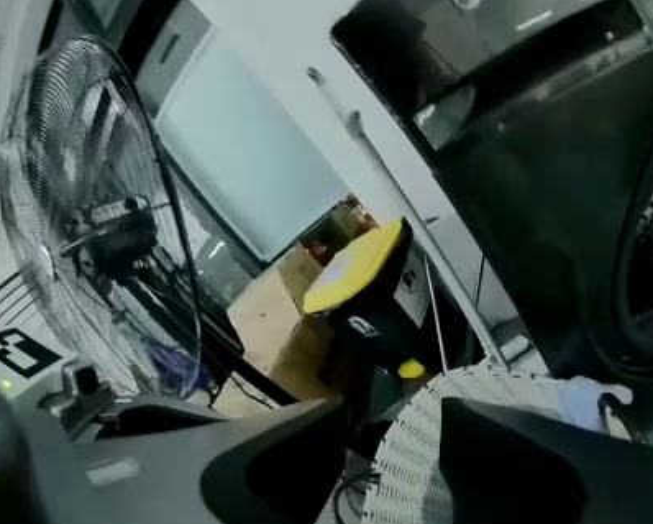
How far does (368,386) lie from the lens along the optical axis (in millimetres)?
1072

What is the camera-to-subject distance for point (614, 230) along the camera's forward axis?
120mm

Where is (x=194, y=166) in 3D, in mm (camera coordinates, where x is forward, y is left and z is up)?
(1573, 876, 609)

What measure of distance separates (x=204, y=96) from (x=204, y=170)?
44.5cm

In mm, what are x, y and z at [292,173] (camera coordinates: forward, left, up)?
(1384, 197, 488)

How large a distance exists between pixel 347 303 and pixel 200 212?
132.0 cm

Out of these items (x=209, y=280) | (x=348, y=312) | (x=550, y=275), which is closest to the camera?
(x=550, y=275)

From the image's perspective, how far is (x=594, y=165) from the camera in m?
0.109

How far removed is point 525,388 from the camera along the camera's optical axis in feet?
0.884

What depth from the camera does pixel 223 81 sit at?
125.4 cm

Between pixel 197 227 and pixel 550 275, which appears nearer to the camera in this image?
pixel 550 275

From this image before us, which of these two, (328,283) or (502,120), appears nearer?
(502,120)

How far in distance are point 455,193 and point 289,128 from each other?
130.7 cm

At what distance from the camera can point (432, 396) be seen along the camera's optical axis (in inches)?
15.16

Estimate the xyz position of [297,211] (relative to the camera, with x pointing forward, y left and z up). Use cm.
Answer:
(149.1, 17.3, 29.8)

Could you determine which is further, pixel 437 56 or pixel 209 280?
pixel 209 280

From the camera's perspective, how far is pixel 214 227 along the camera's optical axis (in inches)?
64.80

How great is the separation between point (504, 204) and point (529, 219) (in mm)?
26

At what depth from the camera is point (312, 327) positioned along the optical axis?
1.053 metres

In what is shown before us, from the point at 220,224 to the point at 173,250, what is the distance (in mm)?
674

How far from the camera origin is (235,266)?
5.919 feet

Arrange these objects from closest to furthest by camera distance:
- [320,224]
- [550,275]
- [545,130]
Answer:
[545,130]
[550,275]
[320,224]

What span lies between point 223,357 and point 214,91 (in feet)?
4.787
